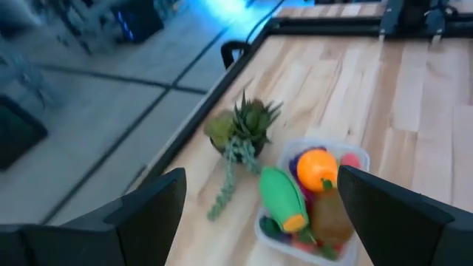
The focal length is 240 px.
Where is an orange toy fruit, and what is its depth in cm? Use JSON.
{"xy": [318, 167], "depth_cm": 29.9}
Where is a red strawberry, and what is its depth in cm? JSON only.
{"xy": [349, 159], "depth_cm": 33.3}
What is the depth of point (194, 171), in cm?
45.9
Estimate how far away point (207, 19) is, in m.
3.214
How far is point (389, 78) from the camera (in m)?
0.492
